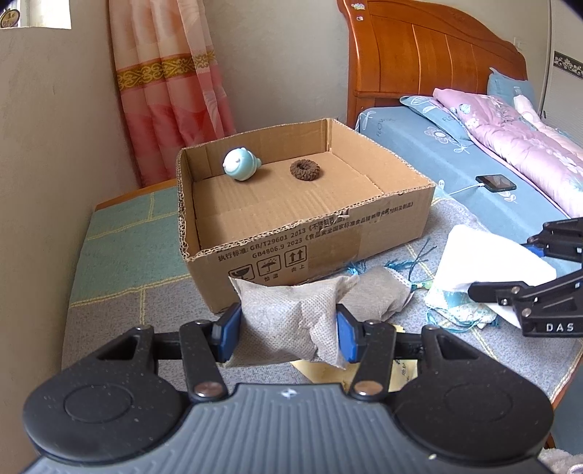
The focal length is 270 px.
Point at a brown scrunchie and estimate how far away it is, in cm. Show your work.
Location: (306, 170)
Edge pixels: (290, 169), (319, 169)
Apparent size = 319 − 290 = 29 px
Actual size ≈ 4.3 cm
Depth = focal length × actual size ÷ apparent size = 270 × 4.3 ÷ 29 = 40.0 cm
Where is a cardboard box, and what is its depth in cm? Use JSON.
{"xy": [241, 244], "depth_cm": 19.9}
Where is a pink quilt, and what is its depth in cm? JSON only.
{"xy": [492, 122], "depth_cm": 78.0}
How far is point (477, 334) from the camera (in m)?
0.206
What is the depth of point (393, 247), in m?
0.296
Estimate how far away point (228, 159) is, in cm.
36.5
